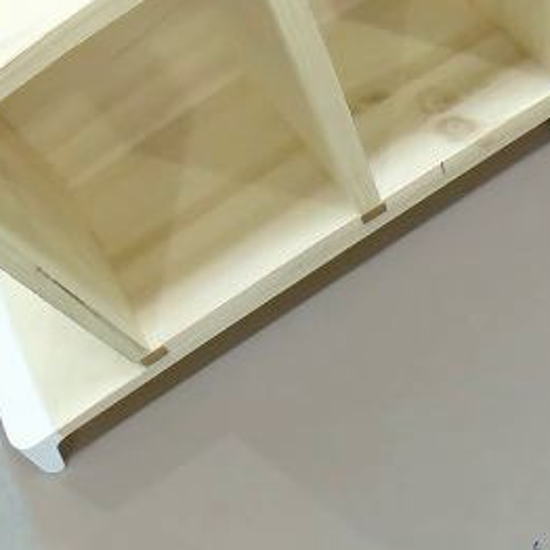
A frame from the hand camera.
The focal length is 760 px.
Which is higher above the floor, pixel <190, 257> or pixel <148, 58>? Pixel <148, 58>.
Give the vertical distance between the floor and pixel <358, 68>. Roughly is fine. 7 cm.
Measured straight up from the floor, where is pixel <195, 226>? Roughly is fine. 7 cm.
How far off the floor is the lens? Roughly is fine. 54 cm.
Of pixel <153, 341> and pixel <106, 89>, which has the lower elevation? Pixel <153, 341>.
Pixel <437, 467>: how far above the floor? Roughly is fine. 0 cm.
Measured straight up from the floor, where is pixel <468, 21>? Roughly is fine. 7 cm.
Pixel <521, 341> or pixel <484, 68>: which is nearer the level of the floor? Pixel <521, 341>.
